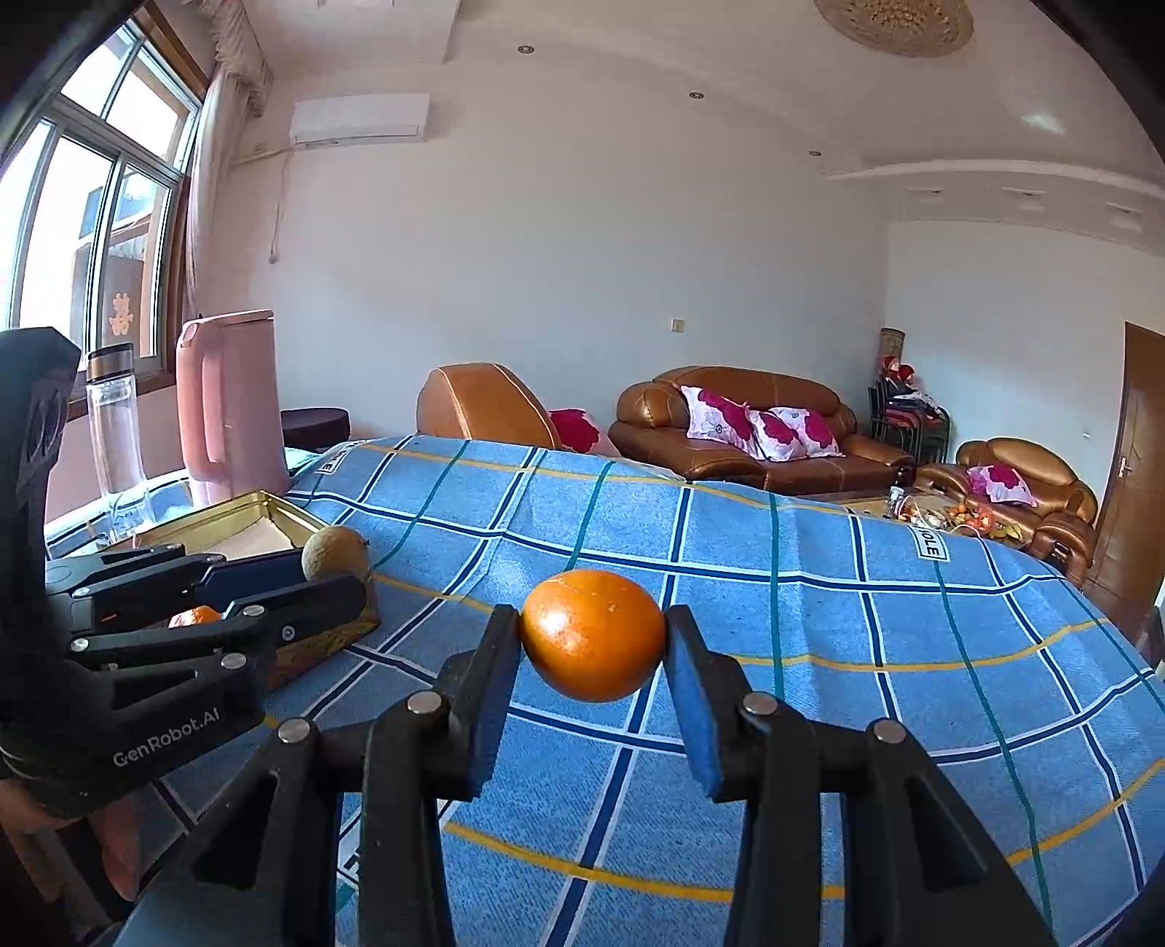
Measure the width of the orange from the image.

3 centimeters

camera to the orange distance pls

10 centimeters

